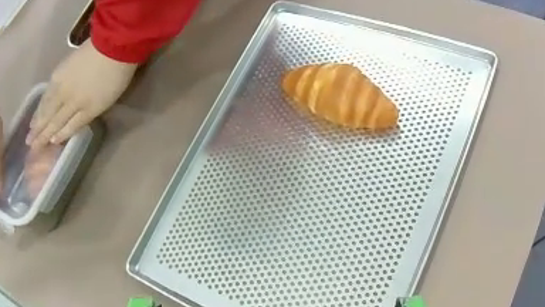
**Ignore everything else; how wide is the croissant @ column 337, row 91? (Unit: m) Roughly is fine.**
0.07 m.

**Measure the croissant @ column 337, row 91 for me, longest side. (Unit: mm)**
143 mm.

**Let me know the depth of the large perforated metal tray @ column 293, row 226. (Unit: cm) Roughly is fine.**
56 cm.

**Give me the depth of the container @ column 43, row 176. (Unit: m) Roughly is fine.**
0.62 m.

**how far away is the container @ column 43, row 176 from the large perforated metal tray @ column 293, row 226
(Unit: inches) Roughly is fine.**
13 in.

